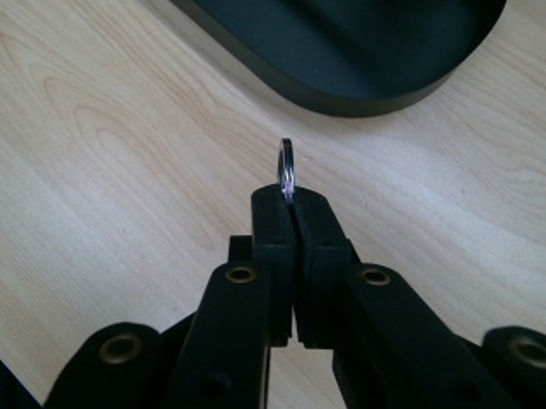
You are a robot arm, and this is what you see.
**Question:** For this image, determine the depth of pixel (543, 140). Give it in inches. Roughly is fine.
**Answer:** 9 in

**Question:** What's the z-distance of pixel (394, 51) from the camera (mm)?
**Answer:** 226 mm

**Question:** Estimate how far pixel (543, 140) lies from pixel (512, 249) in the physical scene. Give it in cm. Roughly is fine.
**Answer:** 7 cm

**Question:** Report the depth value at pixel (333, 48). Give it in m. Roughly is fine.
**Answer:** 0.23 m

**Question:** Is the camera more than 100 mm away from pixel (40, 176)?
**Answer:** Yes

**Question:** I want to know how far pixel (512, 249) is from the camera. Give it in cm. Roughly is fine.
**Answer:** 21 cm

